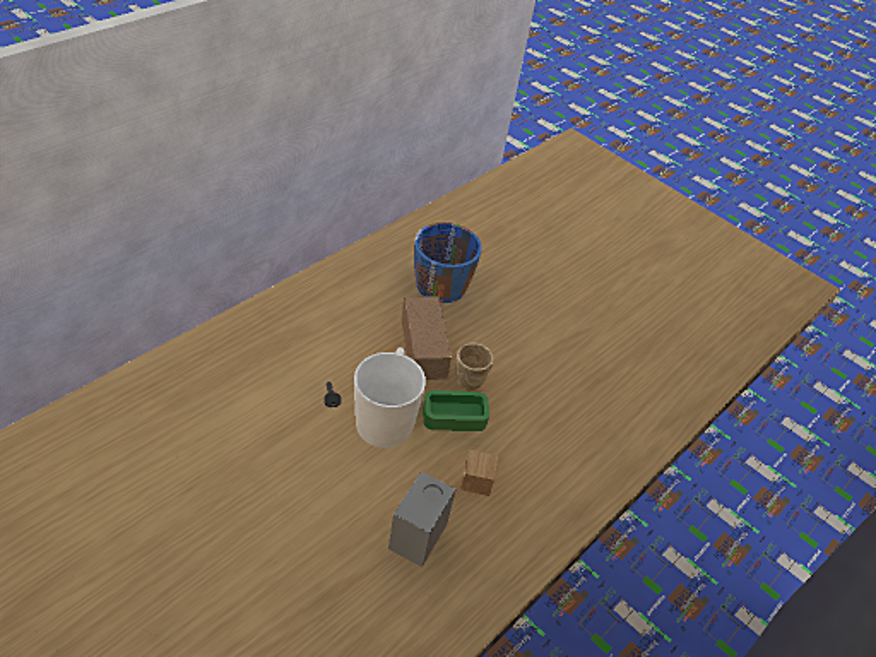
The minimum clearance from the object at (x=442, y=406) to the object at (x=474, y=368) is 18 mm.
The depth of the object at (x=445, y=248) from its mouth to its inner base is 83 mm.
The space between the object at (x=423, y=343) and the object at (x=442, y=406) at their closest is 38 mm.
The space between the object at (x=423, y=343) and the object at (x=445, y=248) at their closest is 27 mm.
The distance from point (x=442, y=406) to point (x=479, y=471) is 132 mm.
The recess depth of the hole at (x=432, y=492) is 6 mm.
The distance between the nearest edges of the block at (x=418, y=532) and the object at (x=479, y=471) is 52 mm.
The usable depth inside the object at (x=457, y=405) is 18 mm.
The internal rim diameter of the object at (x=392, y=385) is 84 mm.
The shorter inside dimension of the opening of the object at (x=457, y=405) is 34 mm.
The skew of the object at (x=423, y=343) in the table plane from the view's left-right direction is 81°.
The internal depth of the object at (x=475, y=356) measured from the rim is 46 mm.
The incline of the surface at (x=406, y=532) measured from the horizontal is 90°.
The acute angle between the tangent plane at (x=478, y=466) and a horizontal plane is 1°.
